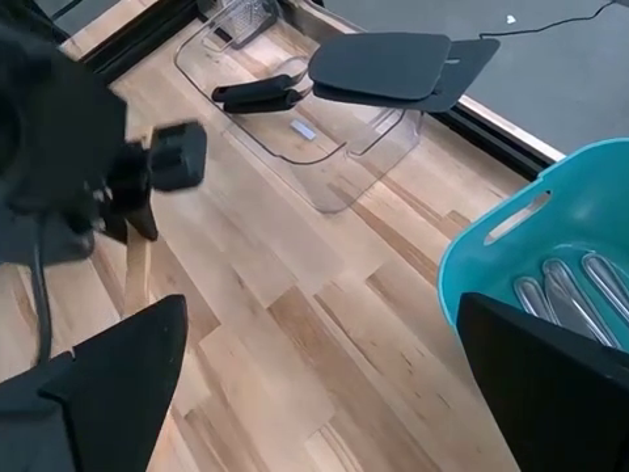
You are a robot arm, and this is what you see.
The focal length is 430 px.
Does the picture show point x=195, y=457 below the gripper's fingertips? yes
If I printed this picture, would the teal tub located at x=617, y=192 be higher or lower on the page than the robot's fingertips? higher
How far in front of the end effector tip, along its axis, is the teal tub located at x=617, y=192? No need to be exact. 21 cm
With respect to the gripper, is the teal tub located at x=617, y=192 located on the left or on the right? right
